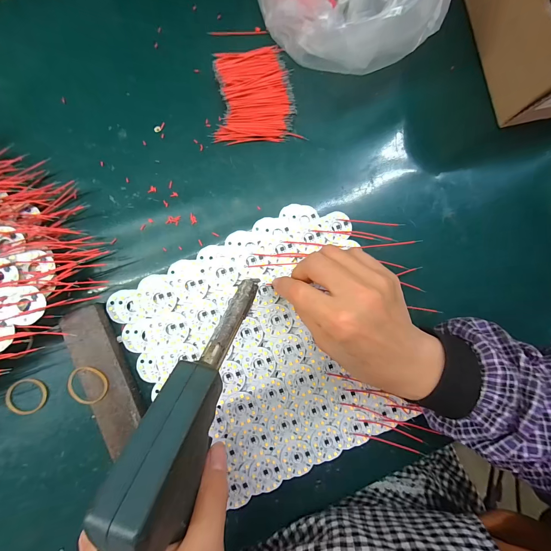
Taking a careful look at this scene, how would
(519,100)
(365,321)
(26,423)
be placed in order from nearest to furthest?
(365,321), (26,423), (519,100)

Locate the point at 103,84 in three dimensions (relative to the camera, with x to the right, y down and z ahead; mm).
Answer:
(-171, -190, 276)

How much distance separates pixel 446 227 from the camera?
0.976 ft

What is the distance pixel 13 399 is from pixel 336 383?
0.958 feet

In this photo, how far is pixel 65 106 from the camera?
272 mm

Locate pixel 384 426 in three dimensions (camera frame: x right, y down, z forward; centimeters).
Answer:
(10.5, 14.4, 26.7)

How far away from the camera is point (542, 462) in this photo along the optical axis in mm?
217

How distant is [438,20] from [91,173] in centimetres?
35.6

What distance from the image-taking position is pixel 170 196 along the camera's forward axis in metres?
0.277

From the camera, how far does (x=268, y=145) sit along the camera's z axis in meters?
0.289

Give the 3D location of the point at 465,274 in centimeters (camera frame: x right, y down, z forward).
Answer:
(20.7, -0.1, 30.4)

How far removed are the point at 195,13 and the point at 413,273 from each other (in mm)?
353

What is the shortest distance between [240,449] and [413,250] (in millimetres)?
258

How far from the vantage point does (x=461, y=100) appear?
1.027ft

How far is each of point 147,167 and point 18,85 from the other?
0.473 feet

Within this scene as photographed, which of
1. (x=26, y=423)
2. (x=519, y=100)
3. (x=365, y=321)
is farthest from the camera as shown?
(x=519, y=100)

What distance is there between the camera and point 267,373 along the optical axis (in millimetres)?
264

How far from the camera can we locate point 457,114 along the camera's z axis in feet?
1.044

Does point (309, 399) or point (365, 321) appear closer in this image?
point (365, 321)

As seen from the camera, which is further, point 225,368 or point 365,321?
point 225,368

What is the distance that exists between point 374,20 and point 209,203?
203 mm

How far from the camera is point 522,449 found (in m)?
0.197

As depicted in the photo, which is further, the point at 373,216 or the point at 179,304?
the point at 373,216
